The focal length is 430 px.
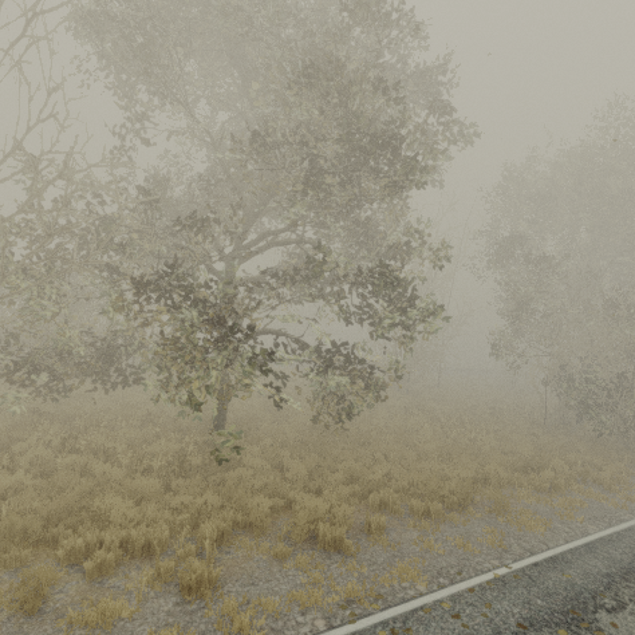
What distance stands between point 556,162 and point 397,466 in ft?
61.5

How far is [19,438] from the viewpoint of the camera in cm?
1193

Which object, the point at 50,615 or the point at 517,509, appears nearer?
the point at 50,615

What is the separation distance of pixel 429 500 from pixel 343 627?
5.39 meters

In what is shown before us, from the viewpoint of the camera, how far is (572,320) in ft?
68.6

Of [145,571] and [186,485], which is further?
[186,485]

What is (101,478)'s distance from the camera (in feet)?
33.0

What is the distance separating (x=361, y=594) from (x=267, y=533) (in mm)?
2380

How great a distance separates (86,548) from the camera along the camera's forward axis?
7.66 m

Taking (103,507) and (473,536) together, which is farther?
(473,536)

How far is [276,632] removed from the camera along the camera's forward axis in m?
6.15

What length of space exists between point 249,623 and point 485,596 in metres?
3.73

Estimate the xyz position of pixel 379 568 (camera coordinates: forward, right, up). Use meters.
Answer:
(7.93, 1.16, -4.45)

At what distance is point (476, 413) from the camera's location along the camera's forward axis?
24493 millimetres

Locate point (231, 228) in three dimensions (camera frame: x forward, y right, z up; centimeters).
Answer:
(1391, -272, 292)

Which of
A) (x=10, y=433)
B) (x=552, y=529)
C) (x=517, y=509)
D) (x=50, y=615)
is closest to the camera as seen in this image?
(x=50, y=615)

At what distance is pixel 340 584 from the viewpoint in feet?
24.2

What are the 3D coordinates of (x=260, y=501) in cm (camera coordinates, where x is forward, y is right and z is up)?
(934, -112, -379)

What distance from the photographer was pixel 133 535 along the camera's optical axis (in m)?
7.76

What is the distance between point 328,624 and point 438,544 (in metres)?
3.46

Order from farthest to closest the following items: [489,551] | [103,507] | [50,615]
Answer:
[489,551] → [103,507] → [50,615]

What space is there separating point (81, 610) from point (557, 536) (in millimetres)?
9445

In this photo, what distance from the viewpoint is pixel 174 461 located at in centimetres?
1187
